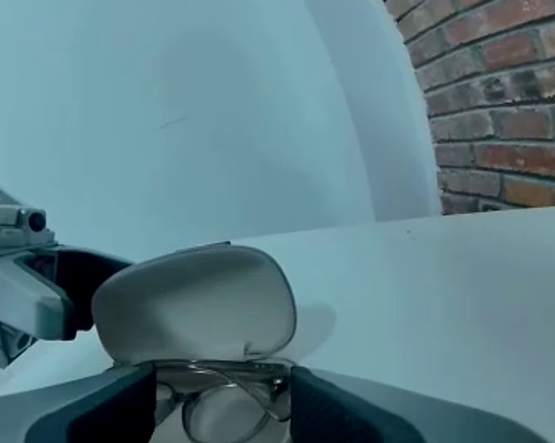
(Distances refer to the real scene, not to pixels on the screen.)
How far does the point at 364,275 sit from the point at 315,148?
0.473 meters

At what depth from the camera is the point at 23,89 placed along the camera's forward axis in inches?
15.12

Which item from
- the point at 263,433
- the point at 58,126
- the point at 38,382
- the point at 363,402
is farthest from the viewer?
the point at 58,126

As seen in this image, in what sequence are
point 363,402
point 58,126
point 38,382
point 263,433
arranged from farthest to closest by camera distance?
point 58,126 → point 38,382 → point 263,433 → point 363,402

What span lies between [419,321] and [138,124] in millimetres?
664

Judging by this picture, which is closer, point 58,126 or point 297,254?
point 297,254

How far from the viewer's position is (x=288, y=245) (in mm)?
367

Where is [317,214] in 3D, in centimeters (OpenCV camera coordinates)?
(11.3, -2.0, 67.5)

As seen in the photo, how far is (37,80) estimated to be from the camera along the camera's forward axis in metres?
0.395

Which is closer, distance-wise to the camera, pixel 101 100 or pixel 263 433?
pixel 263 433

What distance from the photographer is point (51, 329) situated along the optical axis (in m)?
0.071

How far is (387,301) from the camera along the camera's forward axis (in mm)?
190

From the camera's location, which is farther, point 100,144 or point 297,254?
point 100,144

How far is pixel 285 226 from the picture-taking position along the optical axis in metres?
0.658

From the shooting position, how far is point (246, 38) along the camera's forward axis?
1.770ft

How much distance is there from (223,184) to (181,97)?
0.253 metres

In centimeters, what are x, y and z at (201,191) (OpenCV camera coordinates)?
(-19.7, -8.2, 58.3)

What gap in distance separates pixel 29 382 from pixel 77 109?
657 mm

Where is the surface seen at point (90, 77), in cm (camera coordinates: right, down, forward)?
(-46.7, -41.8, 44.9)

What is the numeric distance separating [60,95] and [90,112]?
122 millimetres

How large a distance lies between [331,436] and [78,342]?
36.3 centimetres

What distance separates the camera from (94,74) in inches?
17.71

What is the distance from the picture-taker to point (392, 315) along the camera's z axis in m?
0.173
